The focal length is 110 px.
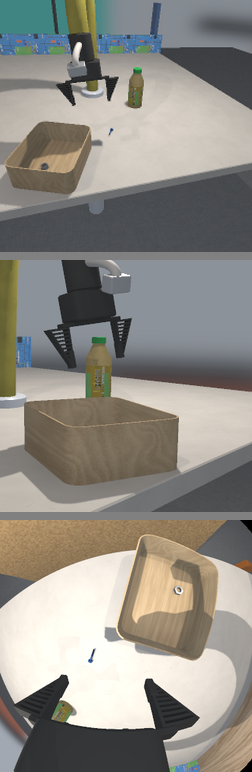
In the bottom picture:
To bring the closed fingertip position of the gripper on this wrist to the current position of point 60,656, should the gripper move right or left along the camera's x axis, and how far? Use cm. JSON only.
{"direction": "left", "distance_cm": 13.6}

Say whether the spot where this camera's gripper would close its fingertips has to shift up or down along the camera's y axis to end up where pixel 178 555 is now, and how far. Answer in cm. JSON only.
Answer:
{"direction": "up", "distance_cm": 20.3}

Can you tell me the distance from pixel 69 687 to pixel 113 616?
216 millimetres

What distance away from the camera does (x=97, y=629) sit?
0.213 m

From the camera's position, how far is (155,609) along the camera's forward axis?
0.196 m

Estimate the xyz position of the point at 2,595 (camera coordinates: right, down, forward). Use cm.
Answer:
(-214.5, -92.6, 89.2)

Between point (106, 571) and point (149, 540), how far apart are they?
0.104 meters

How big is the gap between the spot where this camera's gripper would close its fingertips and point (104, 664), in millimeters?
117

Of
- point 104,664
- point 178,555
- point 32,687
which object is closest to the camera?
point 178,555

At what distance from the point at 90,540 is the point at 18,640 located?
1.828ft

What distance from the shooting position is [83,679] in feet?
0.800

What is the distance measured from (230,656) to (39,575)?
1.090 metres

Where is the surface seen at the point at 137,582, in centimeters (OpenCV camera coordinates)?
(2.4, -12.0, 18.4)

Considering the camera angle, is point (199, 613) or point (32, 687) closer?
point (199, 613)

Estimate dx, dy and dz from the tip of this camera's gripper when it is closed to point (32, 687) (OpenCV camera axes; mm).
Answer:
(-302, 110, 157)

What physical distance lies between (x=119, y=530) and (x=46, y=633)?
54.6cm

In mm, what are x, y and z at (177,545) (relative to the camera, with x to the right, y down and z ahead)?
(89, -160, 113)

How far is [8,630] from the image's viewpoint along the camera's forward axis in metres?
0.226

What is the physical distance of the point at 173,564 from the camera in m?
0.170

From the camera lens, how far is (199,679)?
0.754ft

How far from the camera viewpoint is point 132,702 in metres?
0.253

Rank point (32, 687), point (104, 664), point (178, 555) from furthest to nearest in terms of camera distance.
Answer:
point (32, 687)
point (104, 664)
point (178, 555)

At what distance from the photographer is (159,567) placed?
173 mm

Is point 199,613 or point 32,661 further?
point 32,661

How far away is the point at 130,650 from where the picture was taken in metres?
0.220

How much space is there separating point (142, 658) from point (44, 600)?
0.872ft

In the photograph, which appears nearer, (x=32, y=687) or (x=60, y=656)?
(x=60, y=656)
